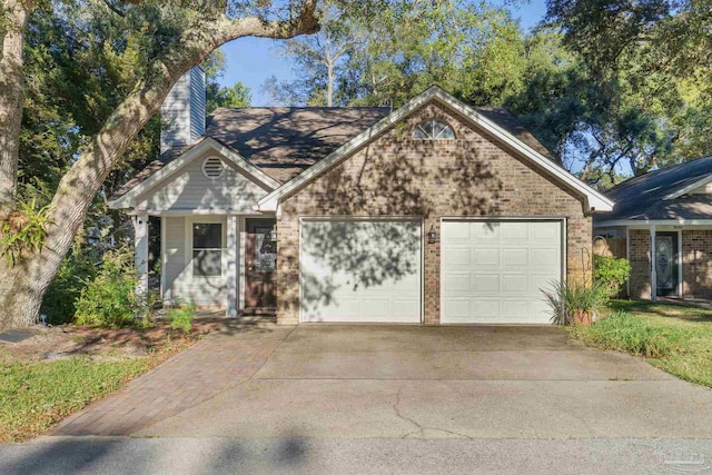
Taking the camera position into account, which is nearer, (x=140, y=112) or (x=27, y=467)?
(x=27, y=467)

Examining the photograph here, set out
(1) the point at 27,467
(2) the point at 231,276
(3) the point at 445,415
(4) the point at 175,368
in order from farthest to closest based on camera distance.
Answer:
(2) the point at 231,276 → (4) the point at 175,368 → (3) the point at 445,415 → (1) the point at 27,467

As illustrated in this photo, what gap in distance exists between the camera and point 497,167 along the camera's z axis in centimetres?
1082

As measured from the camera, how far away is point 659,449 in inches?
176

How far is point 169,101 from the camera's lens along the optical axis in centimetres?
1505

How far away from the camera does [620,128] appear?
25.9 meters

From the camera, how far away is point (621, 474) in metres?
4.01

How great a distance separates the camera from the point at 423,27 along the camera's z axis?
30.7 ft

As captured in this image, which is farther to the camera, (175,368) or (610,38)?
(610,38)

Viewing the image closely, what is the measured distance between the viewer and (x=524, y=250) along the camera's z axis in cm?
1095

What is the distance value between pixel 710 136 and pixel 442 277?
87.1ft

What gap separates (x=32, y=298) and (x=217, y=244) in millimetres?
4996

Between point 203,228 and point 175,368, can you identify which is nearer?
point 175,368

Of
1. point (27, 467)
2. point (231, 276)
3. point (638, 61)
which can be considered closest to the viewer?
point (27, 467)

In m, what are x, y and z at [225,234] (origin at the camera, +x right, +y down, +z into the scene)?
(-3.49, -0.09, 13.23)

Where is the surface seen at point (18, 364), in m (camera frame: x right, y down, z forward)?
(-4.86, 1.83, 7.13)

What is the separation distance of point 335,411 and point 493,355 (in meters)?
3.65

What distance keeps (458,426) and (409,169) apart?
22.4 feet

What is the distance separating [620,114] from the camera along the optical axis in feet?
82.9

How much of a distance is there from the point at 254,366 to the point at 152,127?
12.2 metres

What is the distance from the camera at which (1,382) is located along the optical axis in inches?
246

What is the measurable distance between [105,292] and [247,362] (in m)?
4.18

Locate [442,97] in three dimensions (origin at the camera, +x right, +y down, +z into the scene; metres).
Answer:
(1.86, -3.02, 10.66)
